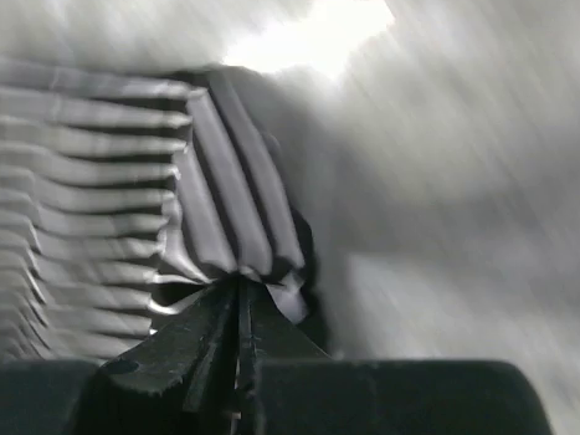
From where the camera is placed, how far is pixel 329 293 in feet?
0.56

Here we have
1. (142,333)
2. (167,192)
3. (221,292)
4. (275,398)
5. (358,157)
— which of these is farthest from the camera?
(142,333)

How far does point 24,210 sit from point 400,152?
16.2cm

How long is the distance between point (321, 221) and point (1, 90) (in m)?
0.15

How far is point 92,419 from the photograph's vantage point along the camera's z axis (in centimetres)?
3.1

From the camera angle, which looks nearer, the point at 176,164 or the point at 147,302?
the point at 176,164

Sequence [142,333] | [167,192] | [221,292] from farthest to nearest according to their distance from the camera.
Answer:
1. [142,333]
2. [167,192]
3. [221,292]

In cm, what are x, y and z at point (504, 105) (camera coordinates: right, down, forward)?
(5.6, -2.9, 13.0)

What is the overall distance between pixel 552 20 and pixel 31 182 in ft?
0.64

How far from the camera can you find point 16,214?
0.21 m

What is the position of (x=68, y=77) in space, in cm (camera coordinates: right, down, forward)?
(-8.5, -5.4, 18.2)

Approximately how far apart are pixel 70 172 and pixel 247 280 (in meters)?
0.11

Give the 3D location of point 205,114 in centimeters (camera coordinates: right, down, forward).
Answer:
(-2.8, -3.3, 15.8)

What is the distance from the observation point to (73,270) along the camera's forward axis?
0.665ft

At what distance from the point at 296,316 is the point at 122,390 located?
130 mm

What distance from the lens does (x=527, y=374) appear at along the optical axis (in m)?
0.15

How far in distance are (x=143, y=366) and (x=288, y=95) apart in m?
0.10

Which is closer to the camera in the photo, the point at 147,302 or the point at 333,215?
the point at 333,215

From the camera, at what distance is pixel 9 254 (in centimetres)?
21.3

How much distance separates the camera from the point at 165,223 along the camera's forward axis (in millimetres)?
180

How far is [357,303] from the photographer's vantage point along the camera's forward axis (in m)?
0.17

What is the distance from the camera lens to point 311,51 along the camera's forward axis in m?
0.14

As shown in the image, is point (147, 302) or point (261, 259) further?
point (147, 302)
